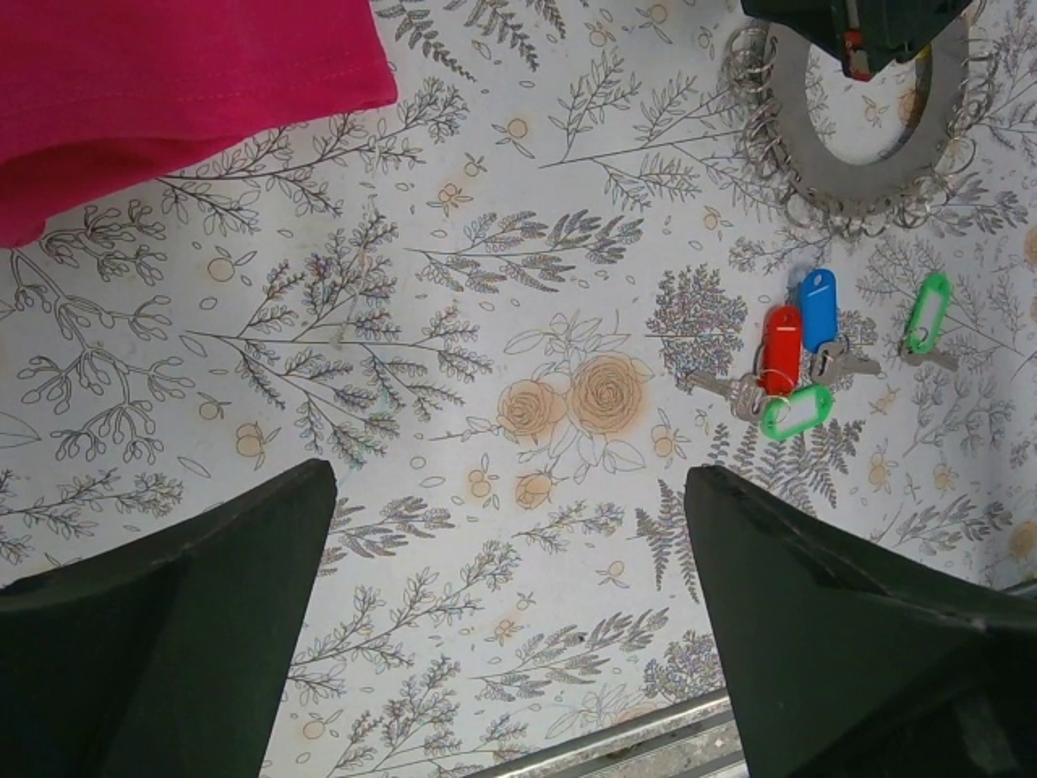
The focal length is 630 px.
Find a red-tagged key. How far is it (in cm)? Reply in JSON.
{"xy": [783, 331], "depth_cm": 32.8}
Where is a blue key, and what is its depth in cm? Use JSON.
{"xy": [819, 307], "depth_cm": 33.2}
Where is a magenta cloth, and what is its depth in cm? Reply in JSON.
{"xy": [120, 89], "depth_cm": 19.4}
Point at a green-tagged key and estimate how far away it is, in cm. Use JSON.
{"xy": [789, 414], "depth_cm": 34.1}
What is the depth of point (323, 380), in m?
0.26
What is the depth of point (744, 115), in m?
0.31
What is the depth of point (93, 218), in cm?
22.1
